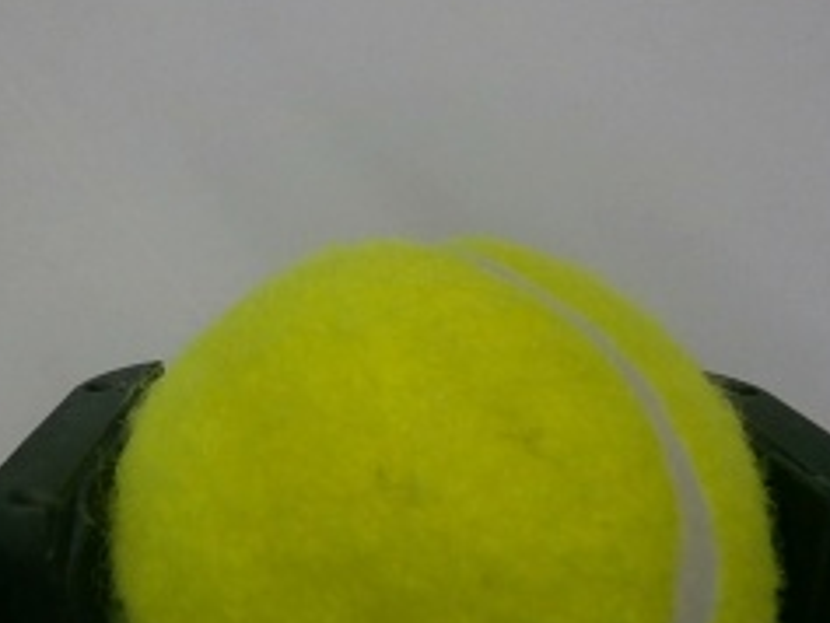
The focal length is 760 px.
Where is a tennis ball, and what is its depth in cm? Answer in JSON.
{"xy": [446, 575], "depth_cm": 6.1}
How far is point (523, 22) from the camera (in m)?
0.16
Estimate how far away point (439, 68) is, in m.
0.16
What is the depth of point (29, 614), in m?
0.07
